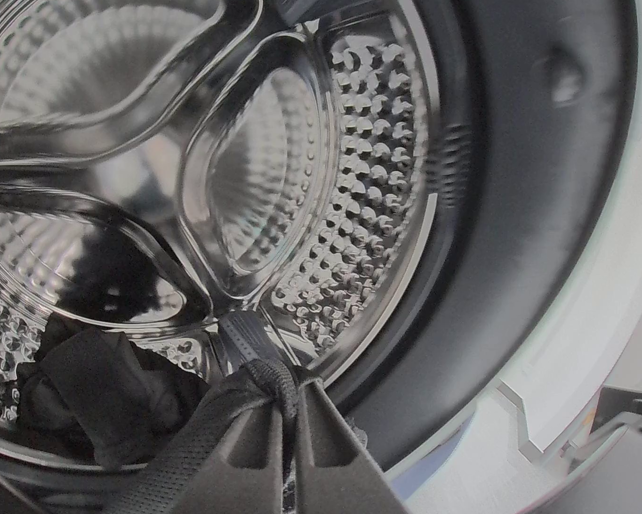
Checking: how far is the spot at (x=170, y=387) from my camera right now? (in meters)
Depth: 0.202 m.
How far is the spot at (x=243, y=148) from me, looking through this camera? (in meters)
Its depth is about 0.262 m.
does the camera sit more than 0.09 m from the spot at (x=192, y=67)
Yes
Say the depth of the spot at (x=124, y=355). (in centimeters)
Close to 16.5 cm.
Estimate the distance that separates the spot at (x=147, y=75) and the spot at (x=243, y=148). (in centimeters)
Around 13.3 cm, point to point.
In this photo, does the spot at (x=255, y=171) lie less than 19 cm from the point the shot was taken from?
No
